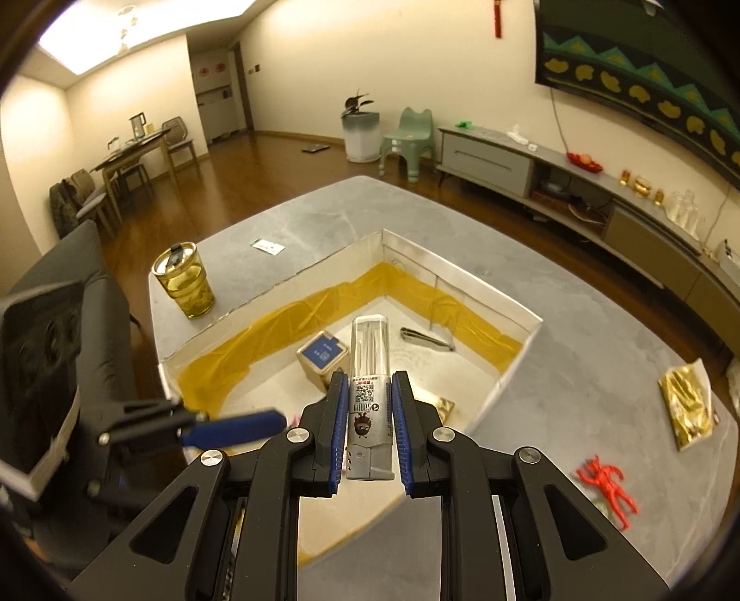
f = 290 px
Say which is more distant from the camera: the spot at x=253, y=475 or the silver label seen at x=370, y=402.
the silver label seen at x=370, y=402

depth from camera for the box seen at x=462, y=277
28.5 cm

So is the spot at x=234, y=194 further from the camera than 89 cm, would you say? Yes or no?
yes

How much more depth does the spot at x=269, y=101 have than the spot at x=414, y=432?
343.0 cm

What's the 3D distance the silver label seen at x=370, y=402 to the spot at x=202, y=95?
620.4 cm

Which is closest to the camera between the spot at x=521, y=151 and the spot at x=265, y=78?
the spot at x=521, y=151

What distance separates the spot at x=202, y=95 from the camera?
362.7 cm

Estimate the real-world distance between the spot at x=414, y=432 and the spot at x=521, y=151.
159.9 cm

